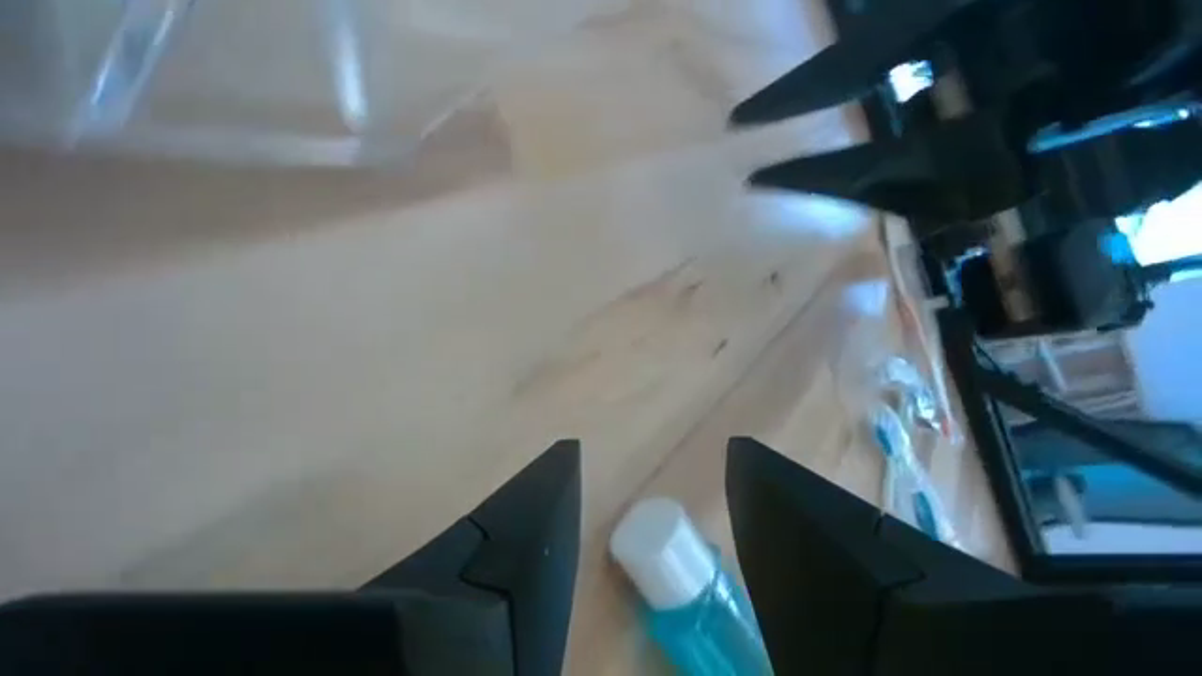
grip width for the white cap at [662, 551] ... 29 millimetres
